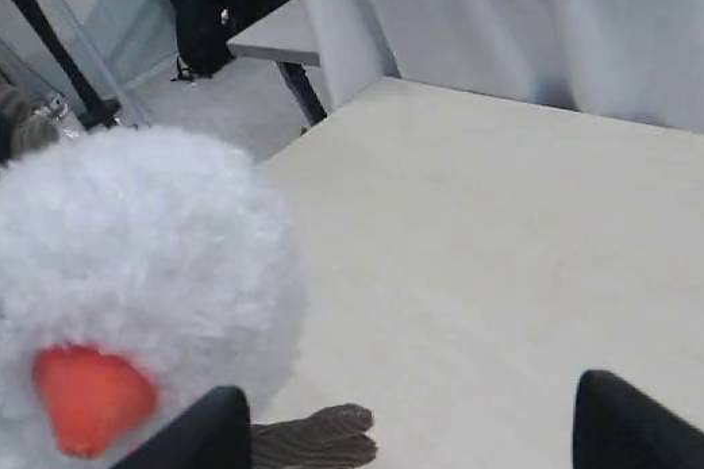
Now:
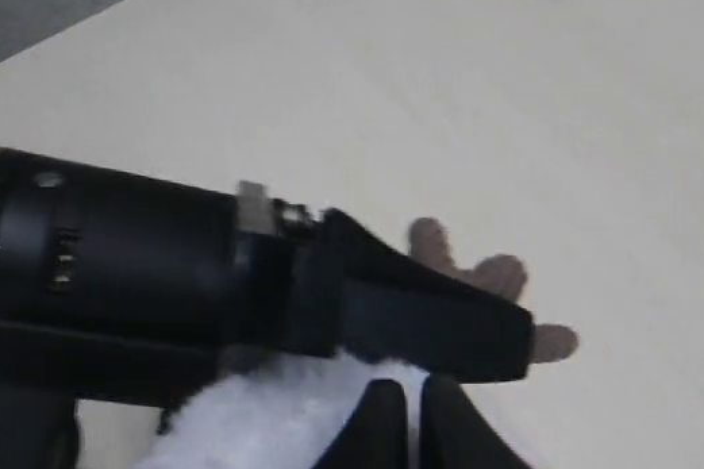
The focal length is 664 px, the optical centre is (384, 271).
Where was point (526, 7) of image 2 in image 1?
[405, 192]
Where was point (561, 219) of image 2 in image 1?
[435, 343]
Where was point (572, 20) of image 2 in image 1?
[439, 193]
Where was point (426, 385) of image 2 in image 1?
on the gripper
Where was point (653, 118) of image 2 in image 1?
[503, 247]
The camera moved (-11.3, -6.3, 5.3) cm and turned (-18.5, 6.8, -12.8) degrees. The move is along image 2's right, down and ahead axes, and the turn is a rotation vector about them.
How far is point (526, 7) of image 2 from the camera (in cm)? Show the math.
Match in image 1: (405, 192)
Lens distortion: small
Corrected for the turn = (405, 192) rotated by (18.5, -6.8, 12.8) degrees = (369, -43)
Disparity in x = 369 − 526 = -157 px
Pixels from centre = 369 − 384 = -15 px
Depth = (focal length × move right − pixels from centre × move ahead) / disparity = (664 × (-11.3) − (-15) × 5.3) / (-157) = (-7503.2 − (-79.5)) / (-157) = -7423.7 / (-157) = 47.3 cm
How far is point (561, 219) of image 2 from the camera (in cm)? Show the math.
Match in image 1: (435, 343)
Lens distortion: small
Corrected for the turn = (435, 343) rotated by (18.5, -6.8, 12.8) degrees = (363, 129)
Disparity in x = 363 − 561 = -198 px
Pixels from centre = 363 − 384 = -21 px
Depth = (focal length × move right − pixels from centre × move ahead) / disparity = (664 × (-11.3) − (-21) × 5.3) / (-198) = (-7503.2 − (-111.3)) / (-198) = -7391.9 / (-198) = 37.3 cm
